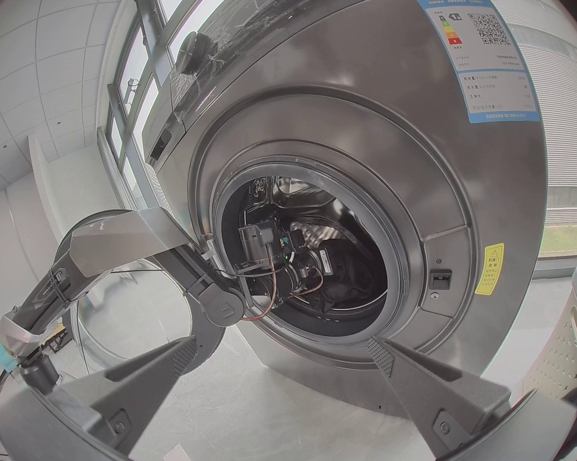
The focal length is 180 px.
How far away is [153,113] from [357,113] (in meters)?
0.371

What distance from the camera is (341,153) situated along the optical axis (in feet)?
0.528

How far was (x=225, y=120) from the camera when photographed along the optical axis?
204 mm

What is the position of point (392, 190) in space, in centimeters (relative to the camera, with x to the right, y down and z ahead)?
(9.3, -3.7, 15.2)

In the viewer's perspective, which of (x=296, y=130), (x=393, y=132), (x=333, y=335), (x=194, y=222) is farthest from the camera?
(x=194, y=222)

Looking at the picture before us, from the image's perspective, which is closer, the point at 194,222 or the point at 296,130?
the point at 296,130

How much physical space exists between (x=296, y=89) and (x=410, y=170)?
0.403 ft

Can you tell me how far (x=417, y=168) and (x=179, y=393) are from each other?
99.0 cm

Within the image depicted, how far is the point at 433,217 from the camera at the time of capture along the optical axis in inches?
5.43

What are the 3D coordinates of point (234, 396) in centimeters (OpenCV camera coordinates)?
(-18.6, 59.1, 48.2)

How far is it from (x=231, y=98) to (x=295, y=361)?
552mm

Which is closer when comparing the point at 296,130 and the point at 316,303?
the point at 296,130

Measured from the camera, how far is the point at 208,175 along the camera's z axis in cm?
27.5

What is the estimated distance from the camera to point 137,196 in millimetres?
2378

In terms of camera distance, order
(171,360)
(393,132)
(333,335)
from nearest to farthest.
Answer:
(171,360) < (393,132) < (333,335)

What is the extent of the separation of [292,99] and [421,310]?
0.264 metres

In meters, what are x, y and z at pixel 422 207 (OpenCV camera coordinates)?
(0.117, -0.022, 0.141)

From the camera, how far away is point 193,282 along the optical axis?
0.711 ft

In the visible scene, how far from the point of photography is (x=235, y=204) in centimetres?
30.1

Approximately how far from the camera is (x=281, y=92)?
0.507 ft

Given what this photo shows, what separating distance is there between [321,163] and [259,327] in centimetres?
40.2

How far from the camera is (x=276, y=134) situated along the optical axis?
184 millimetres
